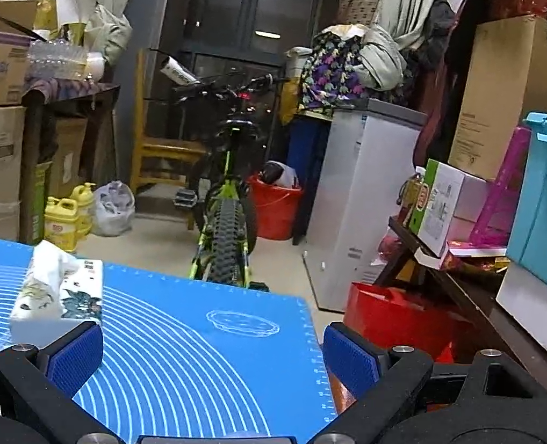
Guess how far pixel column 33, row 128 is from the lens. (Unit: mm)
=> Somewhere near 1178 millimeters.
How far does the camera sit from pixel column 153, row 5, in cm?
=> 207.2 centimeters from the camera.
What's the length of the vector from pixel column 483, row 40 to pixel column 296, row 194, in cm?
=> Looks like 141.3 centimeters.
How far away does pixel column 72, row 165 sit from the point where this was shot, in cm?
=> About 162.6 centimeters from the camera.
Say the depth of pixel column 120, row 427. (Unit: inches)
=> Pixel column 120, row 427 sits about 10.8 inches away.
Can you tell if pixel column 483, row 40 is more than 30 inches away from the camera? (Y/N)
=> Y
